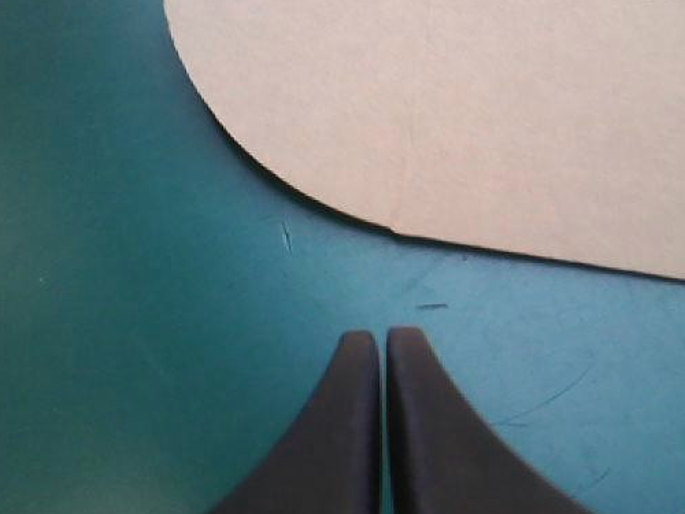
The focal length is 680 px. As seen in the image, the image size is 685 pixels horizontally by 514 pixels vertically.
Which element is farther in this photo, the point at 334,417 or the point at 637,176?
the point at 637,176

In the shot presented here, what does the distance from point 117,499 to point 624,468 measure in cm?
14.3

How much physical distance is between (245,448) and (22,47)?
16.1 centimetres

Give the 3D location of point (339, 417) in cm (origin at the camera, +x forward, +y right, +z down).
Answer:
(8.9, 0.0, 2.0)

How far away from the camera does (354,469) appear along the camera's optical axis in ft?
0.25

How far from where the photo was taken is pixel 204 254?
0.22 m

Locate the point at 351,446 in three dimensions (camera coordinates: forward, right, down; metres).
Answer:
(0.082, 0.001, 0.022)

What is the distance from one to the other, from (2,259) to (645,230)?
0.20m

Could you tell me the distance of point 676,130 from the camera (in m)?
0.21

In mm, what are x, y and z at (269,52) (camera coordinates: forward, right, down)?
(235, -26, -72)

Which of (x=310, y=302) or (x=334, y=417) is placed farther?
(x=310, y=302)

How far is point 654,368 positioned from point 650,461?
26 millimetres

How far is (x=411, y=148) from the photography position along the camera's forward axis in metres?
0.22

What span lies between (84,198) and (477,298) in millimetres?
132

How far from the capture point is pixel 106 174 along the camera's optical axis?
22.9cm

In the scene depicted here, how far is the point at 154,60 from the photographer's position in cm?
23.9

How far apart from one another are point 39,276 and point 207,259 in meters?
0.05

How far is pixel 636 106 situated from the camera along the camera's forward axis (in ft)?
0.71

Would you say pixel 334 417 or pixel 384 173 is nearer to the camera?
pixel 334 417

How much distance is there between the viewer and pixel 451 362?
204mm

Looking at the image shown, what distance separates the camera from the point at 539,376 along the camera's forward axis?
20.1 cm
